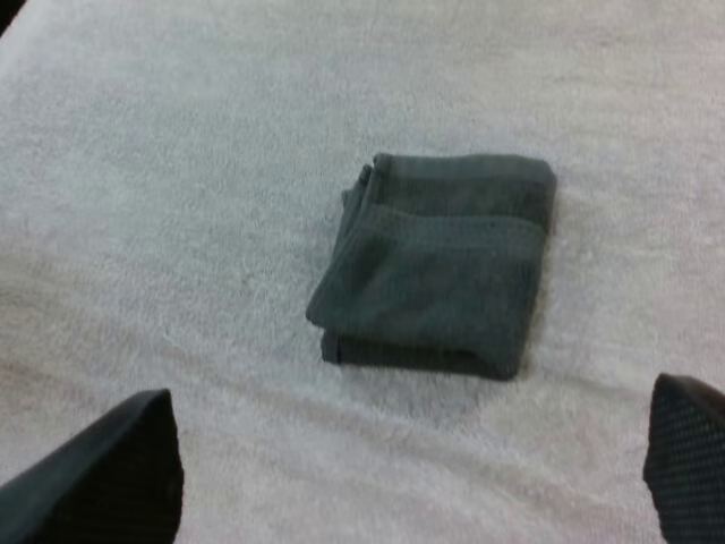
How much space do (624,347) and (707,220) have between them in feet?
0.330

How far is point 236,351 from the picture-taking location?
492mm

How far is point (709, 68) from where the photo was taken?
488 mm

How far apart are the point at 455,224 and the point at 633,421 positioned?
168 millimetres

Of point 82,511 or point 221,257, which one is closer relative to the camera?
point 82,511

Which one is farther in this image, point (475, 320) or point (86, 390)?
point (86, 390)

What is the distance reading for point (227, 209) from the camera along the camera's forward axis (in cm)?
55.8

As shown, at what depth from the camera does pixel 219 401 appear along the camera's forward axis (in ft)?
1.564

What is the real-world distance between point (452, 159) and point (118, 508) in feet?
1.486

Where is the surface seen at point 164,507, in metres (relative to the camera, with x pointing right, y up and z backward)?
(-0.029, -0.032, -0.099)

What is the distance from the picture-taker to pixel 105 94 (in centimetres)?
67.2

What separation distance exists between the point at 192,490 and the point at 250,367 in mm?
88

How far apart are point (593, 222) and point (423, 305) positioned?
12.5cm

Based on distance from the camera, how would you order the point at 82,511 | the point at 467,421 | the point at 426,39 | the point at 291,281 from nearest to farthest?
1. the point at 82,511
2. the point at 467,421
3. the point at 291,281
4. the point at 426,39

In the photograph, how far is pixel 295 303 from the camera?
1.629 feet

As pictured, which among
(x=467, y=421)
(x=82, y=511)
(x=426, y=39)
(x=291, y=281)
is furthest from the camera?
(x=426, y=39)

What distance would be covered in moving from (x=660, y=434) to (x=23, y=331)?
55.3 cm

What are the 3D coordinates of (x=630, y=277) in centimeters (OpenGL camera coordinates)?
(16.2, 0.3, -43.3)

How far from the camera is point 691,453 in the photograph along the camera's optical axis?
10.0 centimetres

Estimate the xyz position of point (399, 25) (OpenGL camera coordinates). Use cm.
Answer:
(2.5, 22.2, -59.8)

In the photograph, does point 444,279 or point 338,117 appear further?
point 338,117

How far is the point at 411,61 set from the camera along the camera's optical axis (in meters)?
0.573

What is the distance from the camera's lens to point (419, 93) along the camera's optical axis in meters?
0.555
